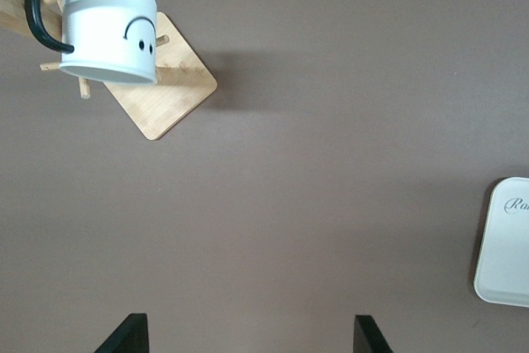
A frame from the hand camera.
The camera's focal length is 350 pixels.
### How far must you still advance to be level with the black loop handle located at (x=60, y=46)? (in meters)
~0.159 m

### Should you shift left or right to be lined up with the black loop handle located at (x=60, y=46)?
Left

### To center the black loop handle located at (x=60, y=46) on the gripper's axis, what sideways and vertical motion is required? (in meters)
Left: 0.178 m, then up: 0.186 m

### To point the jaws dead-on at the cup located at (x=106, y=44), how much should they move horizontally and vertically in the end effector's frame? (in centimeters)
Left: 14.4 cm, then up: 19.3 cm

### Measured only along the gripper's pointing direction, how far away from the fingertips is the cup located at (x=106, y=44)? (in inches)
~6.8 in

